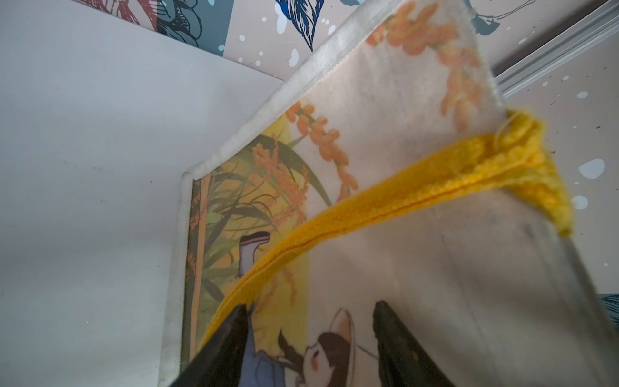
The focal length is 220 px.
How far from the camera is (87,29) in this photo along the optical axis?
0.759ft

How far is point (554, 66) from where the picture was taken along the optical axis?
44.3 centimetres

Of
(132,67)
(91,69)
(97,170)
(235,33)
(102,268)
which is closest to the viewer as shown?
(102,268)

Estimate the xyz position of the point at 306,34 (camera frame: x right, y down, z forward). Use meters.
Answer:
(-0.003, -0.240, 0.361)

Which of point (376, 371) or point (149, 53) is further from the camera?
point (149, 53)

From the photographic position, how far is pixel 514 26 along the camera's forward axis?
0.428 metres

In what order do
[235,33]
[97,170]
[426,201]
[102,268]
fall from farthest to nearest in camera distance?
[235,33] > [97,170] > [102,268] > [426,201]

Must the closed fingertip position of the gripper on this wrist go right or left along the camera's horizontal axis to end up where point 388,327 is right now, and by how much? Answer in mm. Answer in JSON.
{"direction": "right", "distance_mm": 29}

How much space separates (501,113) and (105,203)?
269 mm

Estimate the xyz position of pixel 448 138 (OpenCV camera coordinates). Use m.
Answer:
(0.052, -0.018, 0.080)

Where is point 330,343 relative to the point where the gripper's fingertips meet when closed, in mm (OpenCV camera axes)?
(10, 16, 4)

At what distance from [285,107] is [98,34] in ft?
0.844

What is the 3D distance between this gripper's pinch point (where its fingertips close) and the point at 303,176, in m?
0.068

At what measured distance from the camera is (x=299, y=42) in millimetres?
369

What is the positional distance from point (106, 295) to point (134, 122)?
0.154 metres

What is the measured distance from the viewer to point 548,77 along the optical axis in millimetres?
452

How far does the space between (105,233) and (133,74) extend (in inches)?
6.56

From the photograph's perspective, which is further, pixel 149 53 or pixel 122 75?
pixel 149 53

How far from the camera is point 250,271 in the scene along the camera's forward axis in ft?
0.439

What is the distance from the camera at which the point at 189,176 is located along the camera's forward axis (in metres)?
0.228

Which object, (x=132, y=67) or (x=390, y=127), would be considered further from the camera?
(x=132, y=67)

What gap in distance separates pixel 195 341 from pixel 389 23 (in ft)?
0.751

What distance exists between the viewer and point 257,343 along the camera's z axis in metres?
0.121

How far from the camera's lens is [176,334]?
181mm

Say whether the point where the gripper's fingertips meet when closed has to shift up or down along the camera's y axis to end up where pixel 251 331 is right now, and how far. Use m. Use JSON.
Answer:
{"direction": "down", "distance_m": 0.026}

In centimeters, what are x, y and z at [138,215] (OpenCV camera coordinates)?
(-15.5, 2.2, 19.8)

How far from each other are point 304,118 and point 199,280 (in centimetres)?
15.0
